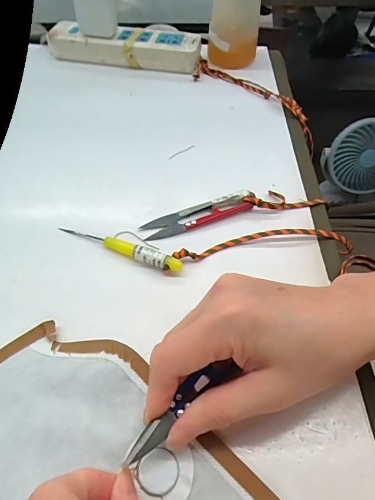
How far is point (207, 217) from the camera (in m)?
0.29
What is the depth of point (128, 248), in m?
0.27
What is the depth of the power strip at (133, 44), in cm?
47.5
